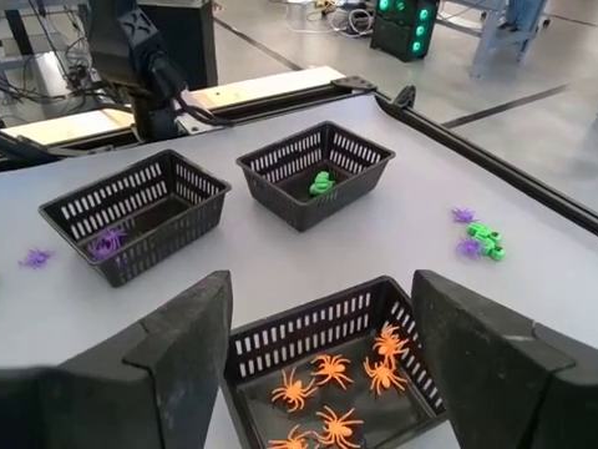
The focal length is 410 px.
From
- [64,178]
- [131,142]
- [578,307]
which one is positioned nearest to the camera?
[578,307]

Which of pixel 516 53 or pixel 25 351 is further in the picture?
pixel 516 53

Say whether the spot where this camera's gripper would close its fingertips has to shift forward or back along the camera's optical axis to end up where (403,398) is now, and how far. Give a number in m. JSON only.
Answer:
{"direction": "forward", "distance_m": 0.199}

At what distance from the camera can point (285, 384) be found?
1.021 ft

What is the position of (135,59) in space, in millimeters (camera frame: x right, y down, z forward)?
(-192, -194, 460)

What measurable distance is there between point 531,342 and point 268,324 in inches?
9.51

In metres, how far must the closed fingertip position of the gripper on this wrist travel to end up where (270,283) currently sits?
0.286

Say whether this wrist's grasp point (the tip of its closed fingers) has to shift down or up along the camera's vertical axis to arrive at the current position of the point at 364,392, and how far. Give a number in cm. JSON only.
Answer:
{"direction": "down", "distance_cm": 11.1}

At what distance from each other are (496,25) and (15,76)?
11.194 feet

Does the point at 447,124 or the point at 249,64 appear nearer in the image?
the point at 447,124

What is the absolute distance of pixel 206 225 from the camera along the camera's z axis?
0.428m

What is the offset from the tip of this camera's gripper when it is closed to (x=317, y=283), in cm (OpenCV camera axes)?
(1.1, 4.0, 28.4)

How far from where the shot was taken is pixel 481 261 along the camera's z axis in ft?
1.403

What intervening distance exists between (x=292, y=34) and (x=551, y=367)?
13.830ft

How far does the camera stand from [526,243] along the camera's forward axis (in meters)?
0.450

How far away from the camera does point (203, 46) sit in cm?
243.7

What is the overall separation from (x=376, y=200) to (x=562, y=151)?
2.403 meters

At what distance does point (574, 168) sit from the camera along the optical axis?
2.246 metres

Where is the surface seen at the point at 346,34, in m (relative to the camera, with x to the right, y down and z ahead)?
(0.463, -1.851, 3.898)

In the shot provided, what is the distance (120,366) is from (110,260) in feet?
1.047

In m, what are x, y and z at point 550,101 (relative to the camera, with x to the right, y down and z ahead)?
(1.790, -0.877, 2.905)

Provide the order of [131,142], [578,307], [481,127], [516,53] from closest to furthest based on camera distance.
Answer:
1. [578,307]
2. [131,142]
3. [481,127]
4. [516,53]

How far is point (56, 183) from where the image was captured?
48.9cm

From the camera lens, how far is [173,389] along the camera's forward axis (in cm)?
6.2

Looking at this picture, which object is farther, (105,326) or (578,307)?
(578,307)

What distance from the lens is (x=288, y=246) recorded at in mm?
432

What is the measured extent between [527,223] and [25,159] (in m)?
0.603
